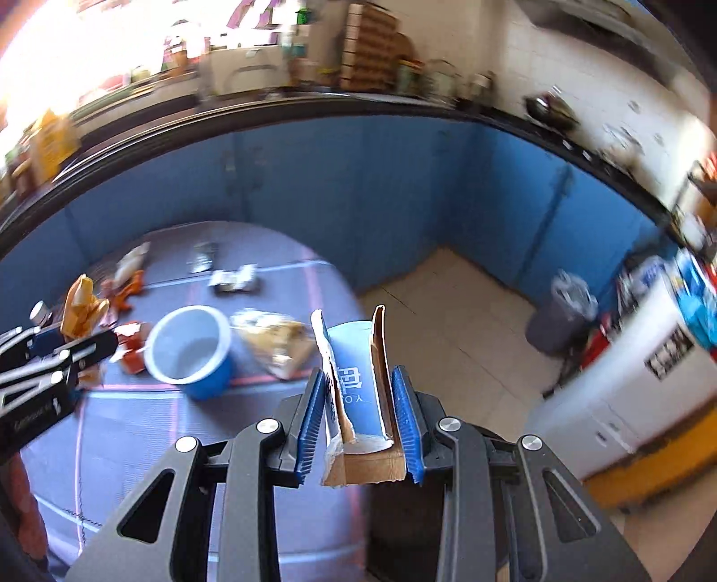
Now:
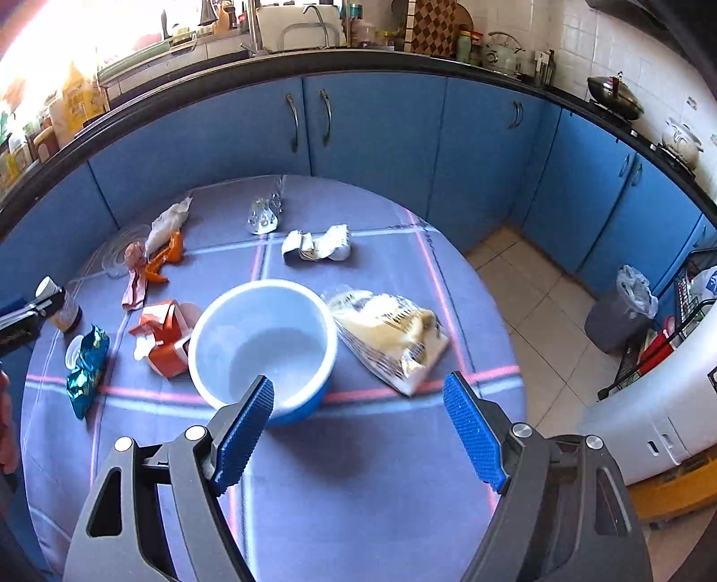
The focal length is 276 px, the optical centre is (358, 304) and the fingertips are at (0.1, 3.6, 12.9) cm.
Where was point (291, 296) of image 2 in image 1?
[207, 316]
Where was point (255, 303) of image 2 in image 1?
[185, 321]
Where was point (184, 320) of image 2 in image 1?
[146, 334]
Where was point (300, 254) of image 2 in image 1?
[221, 287]
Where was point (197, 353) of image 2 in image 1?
[152, 351]
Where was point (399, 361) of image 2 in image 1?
[275, 356]
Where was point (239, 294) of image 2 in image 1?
[175, 316]
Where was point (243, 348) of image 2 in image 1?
[181, 351]
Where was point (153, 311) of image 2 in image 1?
[124, 329]
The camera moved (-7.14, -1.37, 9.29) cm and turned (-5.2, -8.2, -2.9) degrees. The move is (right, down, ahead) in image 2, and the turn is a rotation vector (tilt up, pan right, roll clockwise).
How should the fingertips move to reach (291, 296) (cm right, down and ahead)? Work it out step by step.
Same point in image 1: (207, 316)
Lens distortion: too large to triangulate
Estimated depth ≈ 16.7 cm
Right of the camera = (x − centre x) × depth / focal length = (291 − 358) × 16.7 / 276 = -4.1 cm
Down from the camera = (y − centre y) × depth / focal length = (296 − 304) × 16.7 / 276 = -0.5 cm
Offset = (right, down, depth) − fingertips = (-4.1, -0.5, 16.7) − (0.1, 3.6, 12.9) = (-4.2, -4.1, 3.8) cm
Between the fingers? no
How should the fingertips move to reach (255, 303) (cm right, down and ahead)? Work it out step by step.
Same point in image 1: (185, 321)
Lens distortion: too large to triangulate
Estimated depth ≈ 17.0 cm
Right of the camera ≈ -6.6 cm
Down from the camera ≈ -0.1 cm
Offset = (right, down, depth) − fingertips = (-6.6, -0.1, 17.0) − (0.1, 3.6, 12.9) = (-6.7, -3.7, 4.1) cm
Between the fingers? no
